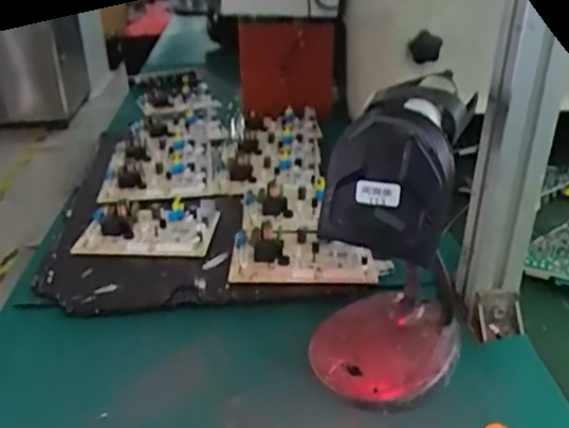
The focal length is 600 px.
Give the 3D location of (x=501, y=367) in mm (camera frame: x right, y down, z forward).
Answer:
(171, 120, 473)

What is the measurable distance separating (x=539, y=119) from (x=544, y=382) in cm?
20.1

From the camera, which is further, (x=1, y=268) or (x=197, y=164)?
(x=1, y=268)

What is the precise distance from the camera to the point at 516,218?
0.483 meters

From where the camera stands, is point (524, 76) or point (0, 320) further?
point (0, 320)

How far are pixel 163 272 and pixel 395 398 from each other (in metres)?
0.257

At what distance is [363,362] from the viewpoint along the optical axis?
0.459 m

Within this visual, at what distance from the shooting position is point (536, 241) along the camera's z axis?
2.067 ft

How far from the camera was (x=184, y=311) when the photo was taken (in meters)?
0.518

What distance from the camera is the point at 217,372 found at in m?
0.458

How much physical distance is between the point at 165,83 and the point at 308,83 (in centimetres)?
30.4

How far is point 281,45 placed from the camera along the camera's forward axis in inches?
38.16

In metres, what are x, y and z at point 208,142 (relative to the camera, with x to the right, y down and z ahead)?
(-0.112, -0.106, 0.893)

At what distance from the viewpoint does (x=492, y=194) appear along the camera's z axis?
1.556 ft

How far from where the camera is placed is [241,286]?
0.557 metres

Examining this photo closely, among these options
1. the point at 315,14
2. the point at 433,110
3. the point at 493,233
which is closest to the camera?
the point at 433,110

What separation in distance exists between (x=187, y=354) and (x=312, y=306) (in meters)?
0.124

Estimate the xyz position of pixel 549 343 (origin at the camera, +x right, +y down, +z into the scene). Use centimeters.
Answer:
(22.1, 10.8, 50.4)

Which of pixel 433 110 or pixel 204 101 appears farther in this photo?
pixel 204 101

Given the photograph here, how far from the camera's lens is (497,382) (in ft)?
1.509

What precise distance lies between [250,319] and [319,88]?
0.615m

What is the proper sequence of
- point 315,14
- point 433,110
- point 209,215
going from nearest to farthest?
point 433,110, point 209,215, point 315,14

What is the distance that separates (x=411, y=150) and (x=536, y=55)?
156 mm
